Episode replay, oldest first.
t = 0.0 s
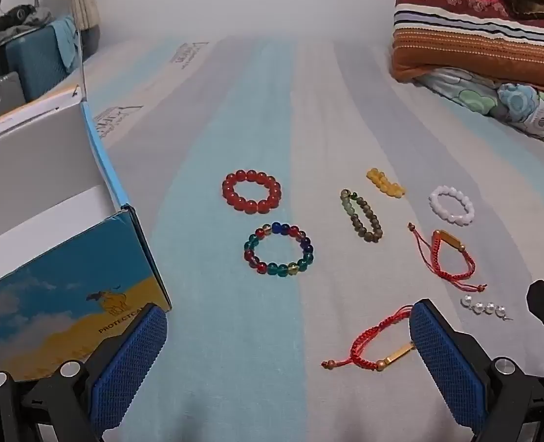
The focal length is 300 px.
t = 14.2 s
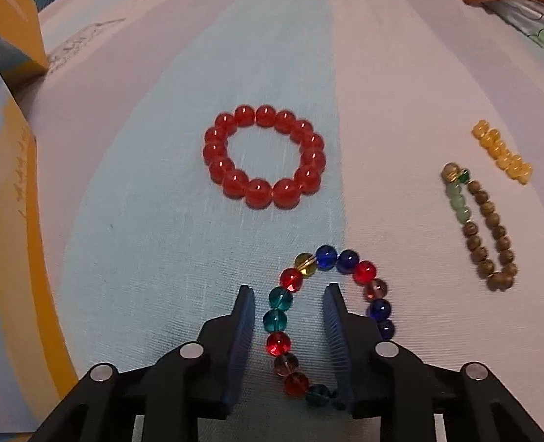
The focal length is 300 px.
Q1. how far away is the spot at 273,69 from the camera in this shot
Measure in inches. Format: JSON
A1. {"answer_in": 9}

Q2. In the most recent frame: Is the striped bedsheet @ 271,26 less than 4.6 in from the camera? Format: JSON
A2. {"answer": false}

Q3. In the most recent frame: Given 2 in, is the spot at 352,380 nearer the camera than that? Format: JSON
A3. {"answer": false}

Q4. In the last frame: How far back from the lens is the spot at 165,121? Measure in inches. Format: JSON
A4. {"answer_in": 7}

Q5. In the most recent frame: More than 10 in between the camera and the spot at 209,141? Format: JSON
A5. {"answer": false}

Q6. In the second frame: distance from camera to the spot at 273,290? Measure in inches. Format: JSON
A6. {"answer_in": 5}

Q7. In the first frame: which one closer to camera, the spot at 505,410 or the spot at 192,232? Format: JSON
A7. {"answer": "spot at 505,410"}

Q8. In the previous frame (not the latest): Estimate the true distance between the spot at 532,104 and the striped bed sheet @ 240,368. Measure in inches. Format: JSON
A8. {"answer_in": 37}

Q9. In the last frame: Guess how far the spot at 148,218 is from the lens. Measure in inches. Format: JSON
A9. {"answer_in": 6}

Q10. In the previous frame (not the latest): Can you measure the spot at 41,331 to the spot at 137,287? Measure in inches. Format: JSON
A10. {"answer_in": 3}

